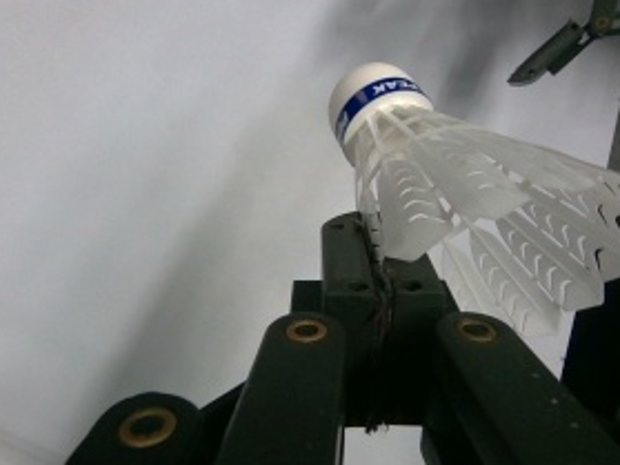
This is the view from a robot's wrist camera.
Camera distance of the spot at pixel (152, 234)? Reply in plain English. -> 10.1 inches or so.
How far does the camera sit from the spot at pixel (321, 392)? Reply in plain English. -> The camera is 2.4 inches from the spot at pixel (321, 392).
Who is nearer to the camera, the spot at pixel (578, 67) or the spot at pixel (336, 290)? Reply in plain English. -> That would be the spot at pixel (336, 290).
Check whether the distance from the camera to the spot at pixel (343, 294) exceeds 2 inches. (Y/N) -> Y
